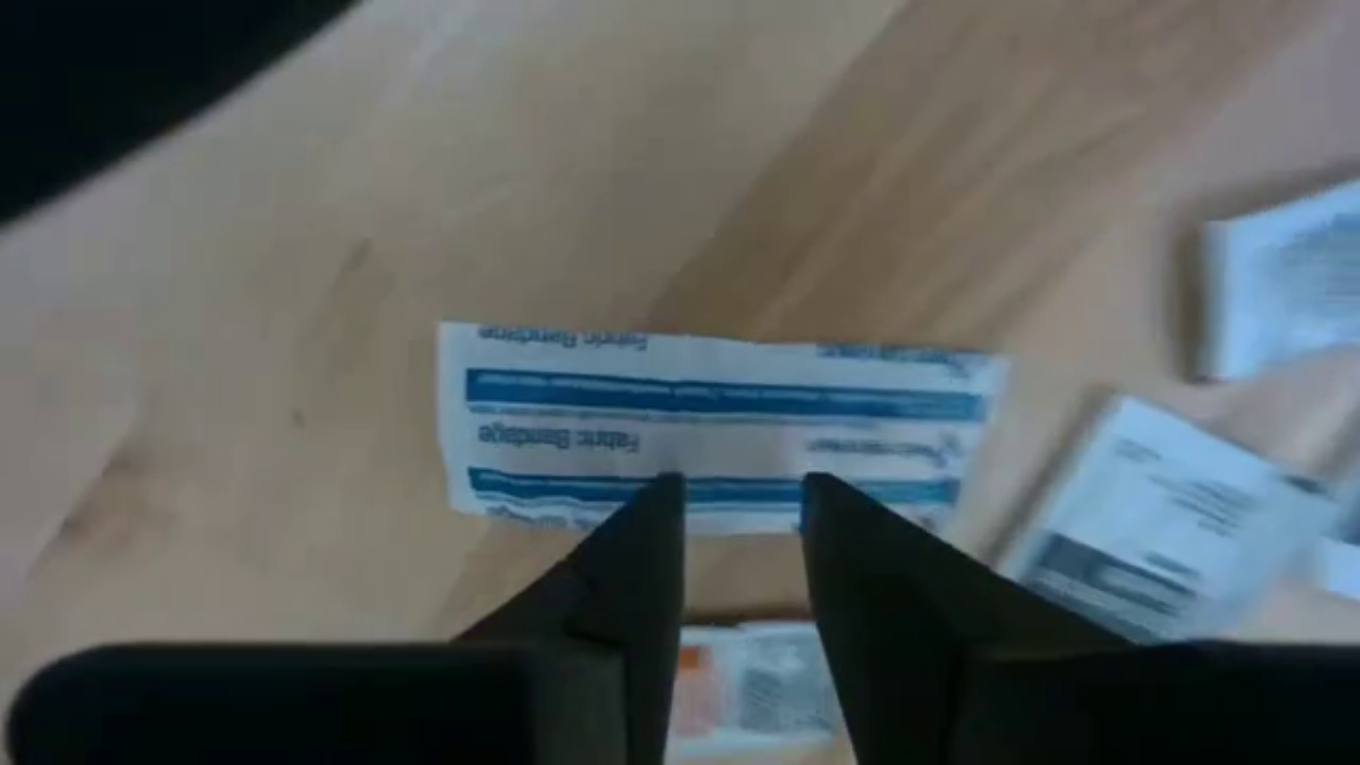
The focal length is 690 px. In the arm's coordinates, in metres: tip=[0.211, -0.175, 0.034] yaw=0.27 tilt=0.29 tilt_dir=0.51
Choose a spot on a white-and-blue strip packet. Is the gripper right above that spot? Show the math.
White-and-blue strip packet: at (712, 421)
Where the gripper would land: (724, 480)
Error right in the picture: about -0.002 m
Error up in the picture: about 0.011 m
Picture right, in the arm's axes = (cos(yaw), sin(yaw)) = (cos(0.27), sin(0.27)) = (0.964, 0.267)
Picture up, in the arm's axes = (-sin(yaw), cos(yaw)) = (-0.267, 0.964)
Move = error right * picture right + error up * picture up = -0.002 * (0.964, 0.267) + 0.011 * (-0.267, 0.964) = (-0.005, 0.010) m
Goal = tip + move = (0.211, -0.175) + (-0.005, 0.010) = (0.206, -0.165) m
Length of the move = sqrt((-0.005)^2 + 0.010^2) = 0.011 m
Lined up (within 0.02 m)? 0.011 < 0.02, so yes
